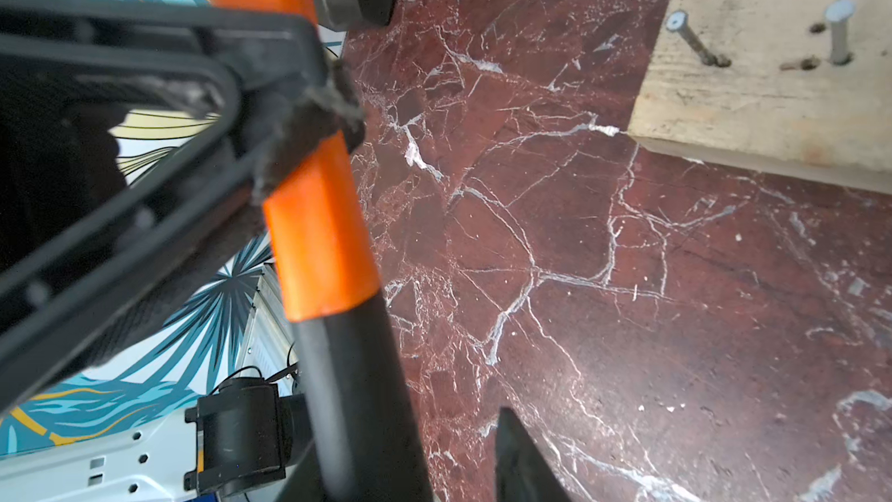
**Give the distance from the end effector fingertips to the wooden block.
Options: 4 in | 28 in | 15 in | 8 in**
8 in

